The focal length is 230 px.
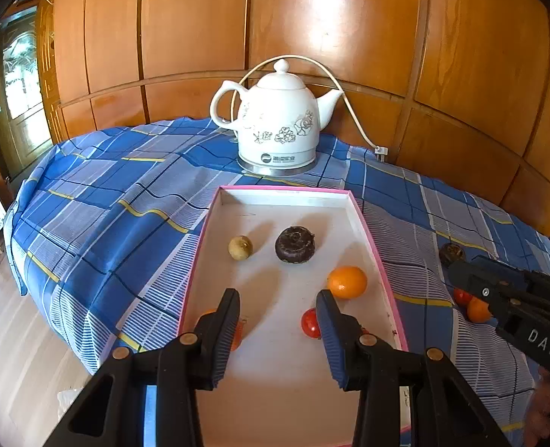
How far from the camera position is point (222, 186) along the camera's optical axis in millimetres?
314

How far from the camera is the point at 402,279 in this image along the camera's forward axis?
24.5cm

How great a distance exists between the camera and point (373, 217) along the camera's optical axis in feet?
1.04

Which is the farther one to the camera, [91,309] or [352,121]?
[352,121]

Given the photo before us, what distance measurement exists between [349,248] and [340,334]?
207 mm

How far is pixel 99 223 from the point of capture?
26.6 centimetres

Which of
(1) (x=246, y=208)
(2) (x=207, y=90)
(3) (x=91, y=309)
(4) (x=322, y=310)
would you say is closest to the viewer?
(4) (x=322, y=310)

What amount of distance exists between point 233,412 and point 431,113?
2.043ft

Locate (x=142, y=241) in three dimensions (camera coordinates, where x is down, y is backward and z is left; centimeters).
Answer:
(2.1, -24.9, 16.1)

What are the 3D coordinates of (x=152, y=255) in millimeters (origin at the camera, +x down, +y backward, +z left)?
(37, -247, 146)

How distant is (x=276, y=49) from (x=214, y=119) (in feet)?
0.80

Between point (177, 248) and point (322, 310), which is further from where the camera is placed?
point (177, 248)

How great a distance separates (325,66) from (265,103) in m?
0.22

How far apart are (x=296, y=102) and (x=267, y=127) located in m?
0.06

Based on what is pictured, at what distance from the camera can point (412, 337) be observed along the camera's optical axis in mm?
188

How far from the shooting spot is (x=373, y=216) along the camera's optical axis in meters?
0.32

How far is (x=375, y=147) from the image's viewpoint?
454 millimetres

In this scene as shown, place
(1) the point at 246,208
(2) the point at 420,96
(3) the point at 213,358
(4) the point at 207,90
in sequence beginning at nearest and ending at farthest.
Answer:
(3) the point at 213,358, (1) the point at 246,208, (2) the point at 420,96, (4) the point at 207,90

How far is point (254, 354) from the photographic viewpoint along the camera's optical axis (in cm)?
17.6

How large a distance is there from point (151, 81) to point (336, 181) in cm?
65.0

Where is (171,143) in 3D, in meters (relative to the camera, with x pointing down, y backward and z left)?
(-0.199, -0.509, 0.253)

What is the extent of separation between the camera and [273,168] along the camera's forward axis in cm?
39.3
